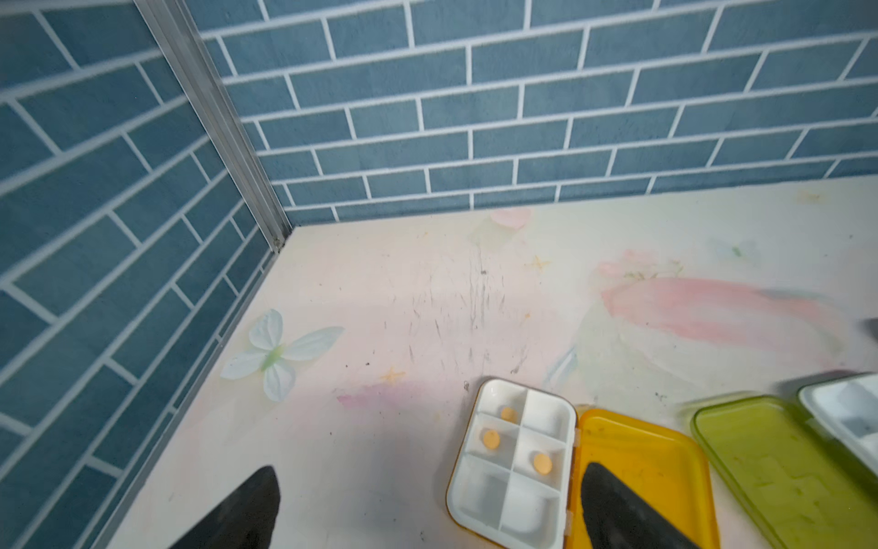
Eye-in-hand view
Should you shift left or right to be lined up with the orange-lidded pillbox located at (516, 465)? right
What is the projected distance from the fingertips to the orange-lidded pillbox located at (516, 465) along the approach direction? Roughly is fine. 3 inches
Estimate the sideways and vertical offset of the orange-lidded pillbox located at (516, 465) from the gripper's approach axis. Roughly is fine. 2 inches to the right, then 4 inches down
